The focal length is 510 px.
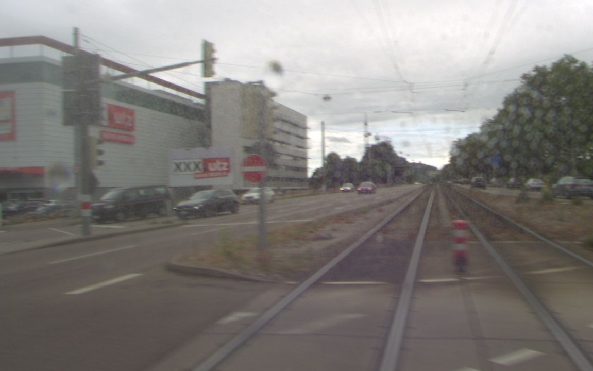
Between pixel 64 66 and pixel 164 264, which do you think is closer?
pixel 164 264

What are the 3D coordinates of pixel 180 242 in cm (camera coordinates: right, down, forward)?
(-313, 151, 1440)

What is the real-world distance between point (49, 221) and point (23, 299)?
27014 millimetres

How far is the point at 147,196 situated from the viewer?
104 feet

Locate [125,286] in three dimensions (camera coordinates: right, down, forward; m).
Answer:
(-2.55, 1.47, 8.05)

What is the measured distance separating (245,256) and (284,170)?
1.88 meters

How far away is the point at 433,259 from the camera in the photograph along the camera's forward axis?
9.29 meters

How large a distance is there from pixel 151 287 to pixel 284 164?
3.82 metres

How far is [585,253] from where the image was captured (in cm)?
940

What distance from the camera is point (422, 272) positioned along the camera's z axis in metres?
7.99

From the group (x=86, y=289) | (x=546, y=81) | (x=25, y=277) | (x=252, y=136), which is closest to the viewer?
(x=86, y=289)

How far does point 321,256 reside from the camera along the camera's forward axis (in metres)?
10.1

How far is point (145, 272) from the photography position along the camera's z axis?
30.2 ft

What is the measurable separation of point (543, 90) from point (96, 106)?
212 feet

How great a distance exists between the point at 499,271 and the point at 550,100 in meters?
66.7

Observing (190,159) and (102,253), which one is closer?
(102,253)

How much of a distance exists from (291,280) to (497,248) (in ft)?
16.9

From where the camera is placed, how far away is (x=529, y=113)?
7562 centimetres

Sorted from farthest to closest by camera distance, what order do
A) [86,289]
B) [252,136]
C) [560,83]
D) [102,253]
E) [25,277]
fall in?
[560,83] → [102,253] → [252,136] → [25,277] → [86,289]

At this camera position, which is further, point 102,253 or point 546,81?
point 546,81

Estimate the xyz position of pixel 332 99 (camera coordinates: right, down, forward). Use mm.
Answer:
(2945, -6744, 41214)

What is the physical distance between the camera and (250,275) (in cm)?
812

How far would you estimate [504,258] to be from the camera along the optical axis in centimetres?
908
